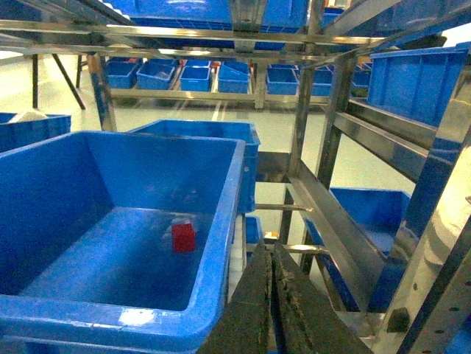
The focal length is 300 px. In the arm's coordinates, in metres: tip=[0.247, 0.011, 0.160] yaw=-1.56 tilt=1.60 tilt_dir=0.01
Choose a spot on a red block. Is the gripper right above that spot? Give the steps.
Red block: at (182, 232)
Where the gripper would land: below the image
Error right in the image ≈ -0.110 m
Error up in the image ≈ 0.324 m
Image right, in the arm's axes = (cos(yaw), sin(yaw)) = (cos(-1.56), sin(-1.56)) = (0.011, -1.000)
Image up, in the arm's axes = (-sin(yaw), cos(yaw)) = (1.000, 0.011)
Move = error right × image right + error up × image up = -0.110 × (0.011, -1.000) + 0.324 × (1.000, 0.011) = (0.323, 0.114) m
New position = tip + move = (0.247, 0.011) + (0.323, 0.114) = (0.570, 0.125) m
Length of the move = √(0.323² + 0.114²) = 0.343 m
Lined up (within 0.02 m)? 0.343 ≥ 0.02, so no
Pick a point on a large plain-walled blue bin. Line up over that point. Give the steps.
Large plain-walled blue bin: at (96, 278)
Where the gripper would land: below the image
Error right in the image ≈ -0.227 m
Error up in the image ≈ 0.241 m
Image right, in the arm's axes = (cos(yaw), sin(yaw)) = (cos(-1.56), sin(-1.56)) = (0.011, -1.000)
Image up, in the arm's axes = (-sin(yaw), cos(yaw)) = (1.000, 0.011)
Move = error right × image right + error up × image up = -0.227 × (0.011, -1.000) + 0.241 × (1.000, 0.011) = (0.239, 0.230) m
New position = tip + move = (0.247, 0.011) + (0.239, 0.230) = (0.486, 0.241) m
Length of the move = √(0.239² + 0.230²) = 0.332 m
Lined up before moving (within 0.02 m)? 0.332 ≥ 0.02, so no
